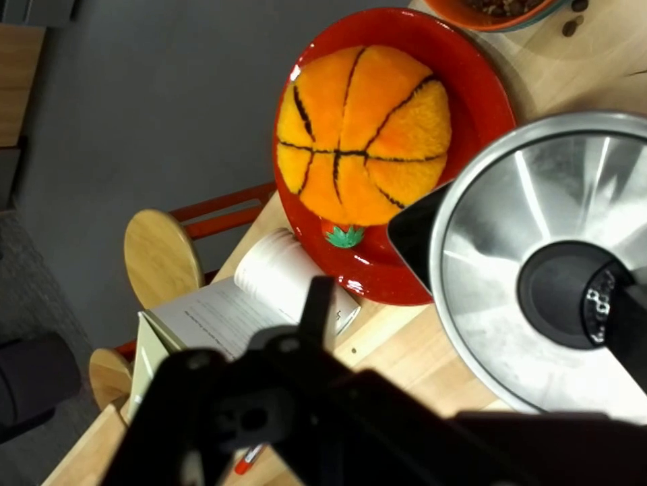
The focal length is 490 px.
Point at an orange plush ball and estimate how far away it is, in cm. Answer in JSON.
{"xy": [364, 113], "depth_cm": 34.8}
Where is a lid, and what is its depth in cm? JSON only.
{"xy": [577, 196], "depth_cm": 16.7}
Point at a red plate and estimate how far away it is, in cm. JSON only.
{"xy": [368, 268], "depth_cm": 48.4}
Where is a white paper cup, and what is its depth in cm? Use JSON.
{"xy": [278, 268], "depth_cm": 48.7}
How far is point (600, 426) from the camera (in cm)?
9.5
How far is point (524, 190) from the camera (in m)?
0.179
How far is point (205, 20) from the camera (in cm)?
204.6
